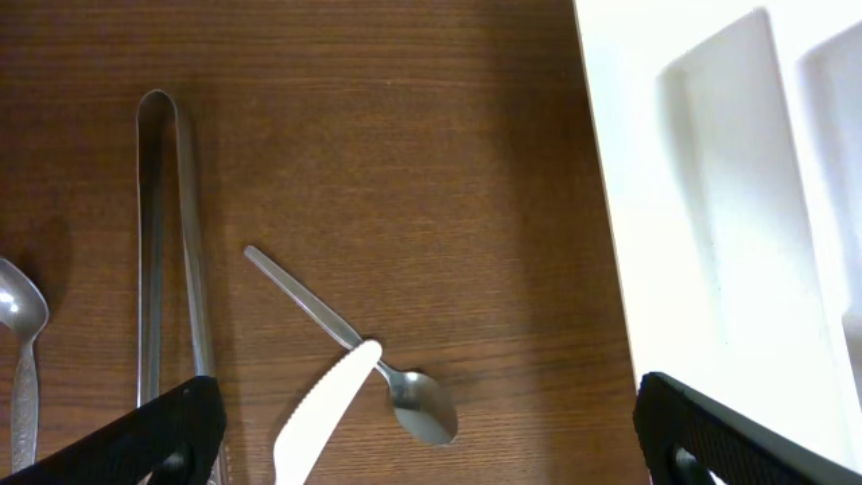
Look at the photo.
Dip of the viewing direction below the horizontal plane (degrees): 84
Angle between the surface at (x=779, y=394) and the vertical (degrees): 9
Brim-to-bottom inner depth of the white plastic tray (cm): 4.8
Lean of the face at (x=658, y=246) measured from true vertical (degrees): 89
